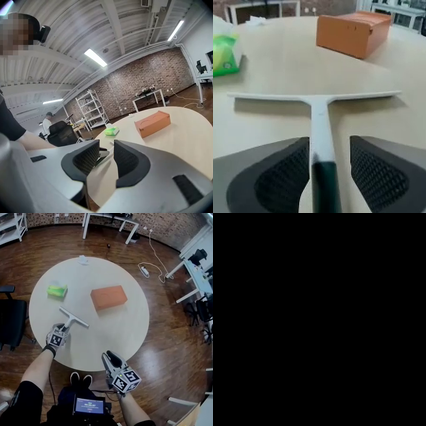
(1) I'd like the distance from the camera to the spot at pixel (376, 65). I need it in millimetres. Return JSON.
Solution: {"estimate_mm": 321}
(2) The spot at pixel (385, 67) nearer to the lens than the spot at pixel (245, 10)? Return JSON.
Solution: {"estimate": true}
(3) Where along the depth axis is the spot at pixel (351, 45), counting from the camera, in millimetres? Return JSON.
Solution: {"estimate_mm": 332}
